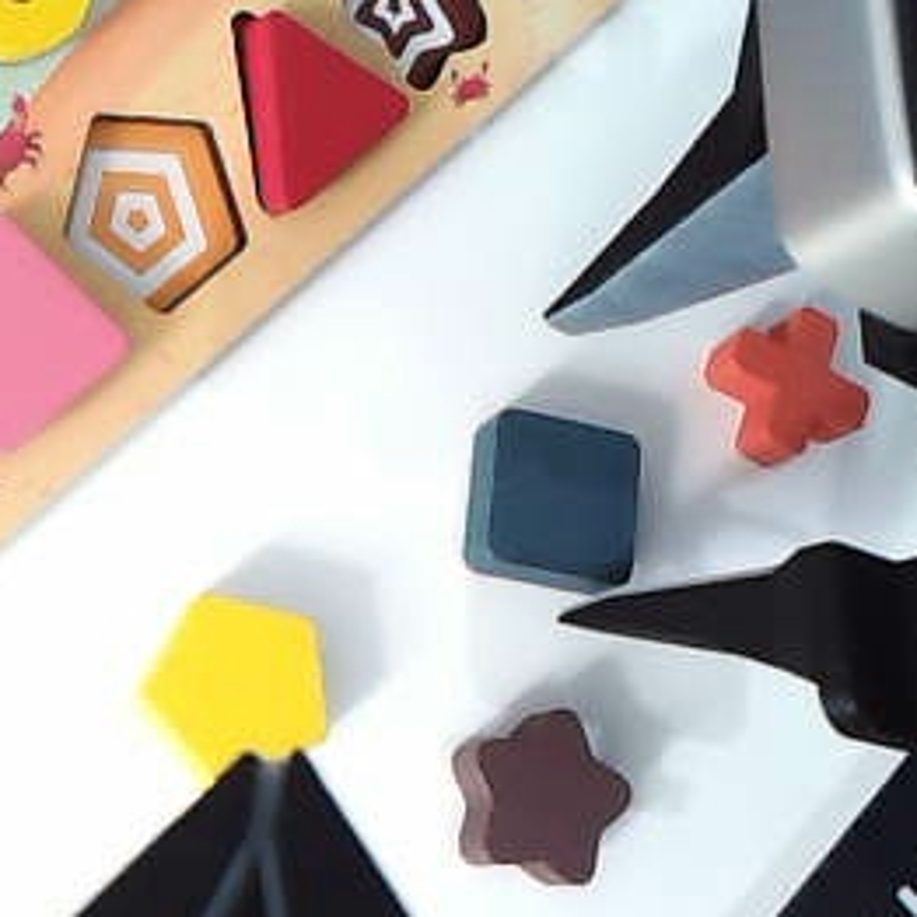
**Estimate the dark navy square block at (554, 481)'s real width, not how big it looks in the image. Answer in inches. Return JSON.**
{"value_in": 1.3}

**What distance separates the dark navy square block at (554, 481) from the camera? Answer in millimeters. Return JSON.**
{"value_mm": 303}

